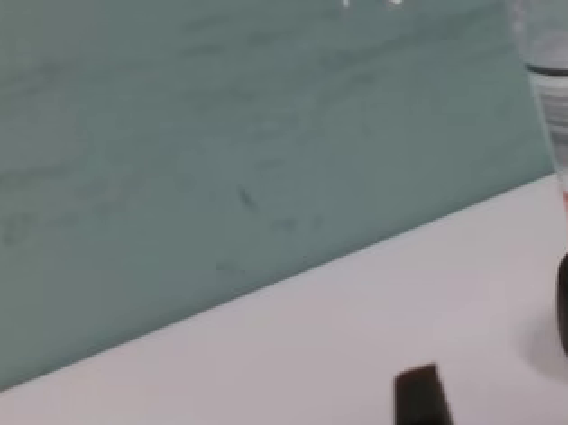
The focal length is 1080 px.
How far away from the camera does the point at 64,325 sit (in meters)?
0.550

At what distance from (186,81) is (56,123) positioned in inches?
2.52

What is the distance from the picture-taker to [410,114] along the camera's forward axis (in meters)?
0.574

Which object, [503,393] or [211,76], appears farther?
[211,76]

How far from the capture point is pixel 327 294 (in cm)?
53.4

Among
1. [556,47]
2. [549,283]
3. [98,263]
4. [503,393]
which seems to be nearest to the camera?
[556,47]

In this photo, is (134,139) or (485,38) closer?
(134,139)

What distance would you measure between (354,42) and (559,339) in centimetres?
21.2

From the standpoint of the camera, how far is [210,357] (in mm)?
506

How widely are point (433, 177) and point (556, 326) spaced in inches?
6.90

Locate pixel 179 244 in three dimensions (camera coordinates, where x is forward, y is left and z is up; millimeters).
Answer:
(556, 52, -16)

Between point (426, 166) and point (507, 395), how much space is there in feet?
0.703

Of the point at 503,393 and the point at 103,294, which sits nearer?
the point at 503,393

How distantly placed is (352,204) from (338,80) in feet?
0.220

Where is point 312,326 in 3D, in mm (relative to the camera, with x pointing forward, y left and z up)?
(501, -13, -52)

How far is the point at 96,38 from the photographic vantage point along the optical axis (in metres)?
0.525

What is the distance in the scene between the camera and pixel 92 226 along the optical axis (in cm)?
54.3

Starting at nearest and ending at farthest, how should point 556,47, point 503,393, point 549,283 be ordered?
point 556,47
point 503,393
point 549,283

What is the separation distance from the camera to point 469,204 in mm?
593

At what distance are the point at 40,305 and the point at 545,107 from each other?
1.075 feet

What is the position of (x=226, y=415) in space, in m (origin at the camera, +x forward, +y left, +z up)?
(0.445, 0.022, -0.081)

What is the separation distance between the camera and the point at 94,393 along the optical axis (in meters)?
0.508

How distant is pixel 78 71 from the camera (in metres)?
0.526
